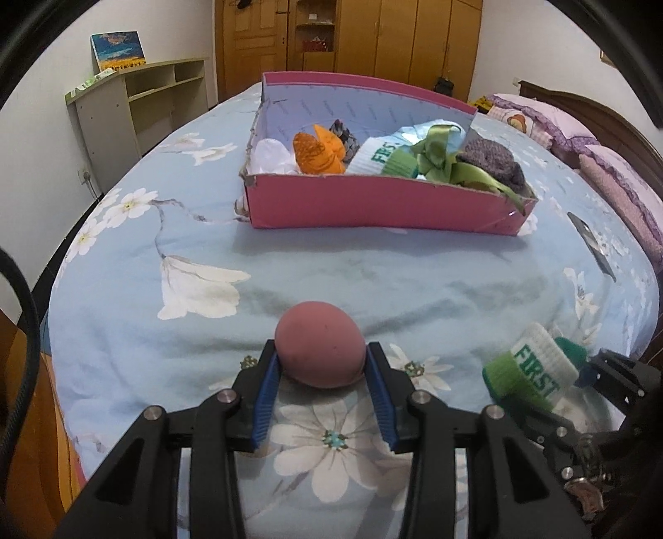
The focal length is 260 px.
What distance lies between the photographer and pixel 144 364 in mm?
112

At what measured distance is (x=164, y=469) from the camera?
0.048 metres

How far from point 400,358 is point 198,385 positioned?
10.7cm

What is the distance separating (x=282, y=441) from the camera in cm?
9.9

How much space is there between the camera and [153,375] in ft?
0.358

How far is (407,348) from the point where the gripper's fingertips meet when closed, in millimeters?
48

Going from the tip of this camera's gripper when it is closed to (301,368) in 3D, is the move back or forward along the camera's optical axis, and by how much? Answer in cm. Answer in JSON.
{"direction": "back", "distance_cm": 2.9}

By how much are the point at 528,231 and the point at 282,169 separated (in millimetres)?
271

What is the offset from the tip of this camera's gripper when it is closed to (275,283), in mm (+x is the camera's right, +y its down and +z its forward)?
(-27, -34, 22)

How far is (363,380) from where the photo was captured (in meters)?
0.120

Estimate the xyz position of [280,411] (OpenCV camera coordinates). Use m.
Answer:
(-0.019, 0.061, 0.110)

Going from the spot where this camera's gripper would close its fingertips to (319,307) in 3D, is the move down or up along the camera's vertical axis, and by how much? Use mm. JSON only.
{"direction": "up", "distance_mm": 24}

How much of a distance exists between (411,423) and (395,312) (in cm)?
8.4

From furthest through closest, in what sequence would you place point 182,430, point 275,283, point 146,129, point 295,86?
1. point 146,129
2. point 295,86
3. point 275,283
4. point 182,430

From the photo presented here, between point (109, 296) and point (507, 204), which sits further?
point (507, 204)

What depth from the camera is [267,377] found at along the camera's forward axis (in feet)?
0.296

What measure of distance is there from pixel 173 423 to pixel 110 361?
3.57 inches

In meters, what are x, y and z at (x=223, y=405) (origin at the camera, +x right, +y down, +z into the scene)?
(-0.032, 0.040, 0.072)

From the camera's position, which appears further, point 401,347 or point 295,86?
point 295,86

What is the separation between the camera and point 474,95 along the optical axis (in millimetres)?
1929

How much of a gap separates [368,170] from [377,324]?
113 millimetres

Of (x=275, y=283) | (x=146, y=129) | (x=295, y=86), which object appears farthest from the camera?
(x=146, y=129)

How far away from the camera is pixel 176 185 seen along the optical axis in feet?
0.700

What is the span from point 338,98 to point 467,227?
0.200m

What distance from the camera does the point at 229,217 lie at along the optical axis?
18.6 centimetres

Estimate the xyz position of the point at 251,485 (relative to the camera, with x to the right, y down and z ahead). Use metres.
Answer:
(-0.028, 0.083, 0.078)

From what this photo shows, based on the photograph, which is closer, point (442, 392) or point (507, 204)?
point (442, 392)
